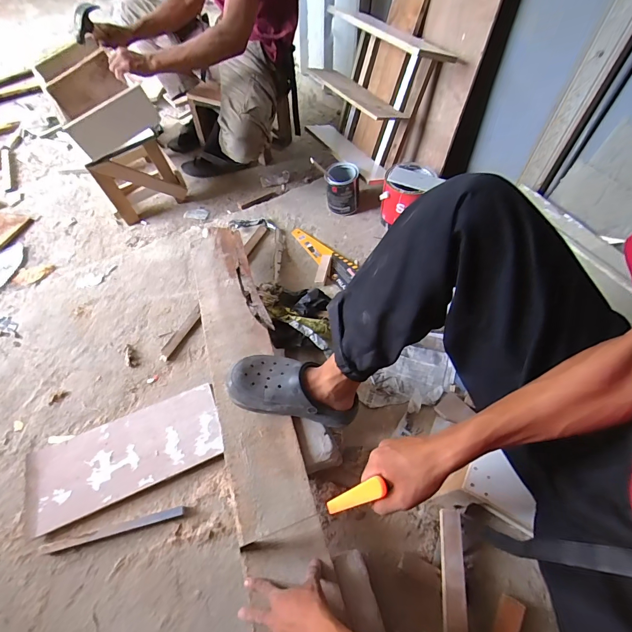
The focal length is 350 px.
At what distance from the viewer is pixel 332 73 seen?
3.912 feet

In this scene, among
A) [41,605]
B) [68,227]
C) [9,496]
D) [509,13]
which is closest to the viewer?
[41,605]

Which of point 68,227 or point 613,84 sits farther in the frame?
point 68,227

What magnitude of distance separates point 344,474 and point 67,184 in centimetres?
146.9

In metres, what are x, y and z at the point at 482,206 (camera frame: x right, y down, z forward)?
(0.185, -0.121, 0.393)

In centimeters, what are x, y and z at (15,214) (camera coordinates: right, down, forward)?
(-105.1, -35.6, 123.4)

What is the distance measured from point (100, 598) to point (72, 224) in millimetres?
1114

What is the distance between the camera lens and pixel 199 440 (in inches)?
30.24

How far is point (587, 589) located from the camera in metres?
0.358

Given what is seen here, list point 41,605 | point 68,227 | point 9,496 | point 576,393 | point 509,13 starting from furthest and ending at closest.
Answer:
point 68,227 → point 509,13 → point 9,496 → point 41,605 → point 576,393

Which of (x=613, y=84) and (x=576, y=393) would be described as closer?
(x=576, y=393)

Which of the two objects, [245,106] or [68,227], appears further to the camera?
[68,227]

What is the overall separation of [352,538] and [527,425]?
0.453 m

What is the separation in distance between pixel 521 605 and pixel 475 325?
513 mm

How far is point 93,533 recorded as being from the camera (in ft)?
2.217

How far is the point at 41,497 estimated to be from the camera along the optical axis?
0.709m

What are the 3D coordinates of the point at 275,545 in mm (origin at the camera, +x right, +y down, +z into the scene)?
(-68, 386, 593)

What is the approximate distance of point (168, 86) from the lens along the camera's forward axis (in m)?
1.376

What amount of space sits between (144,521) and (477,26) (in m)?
1.364

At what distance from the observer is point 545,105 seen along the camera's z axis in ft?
3.604

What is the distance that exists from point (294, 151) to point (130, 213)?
0.676 metres

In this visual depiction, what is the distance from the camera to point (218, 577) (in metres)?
0.648

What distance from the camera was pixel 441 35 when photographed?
963mm
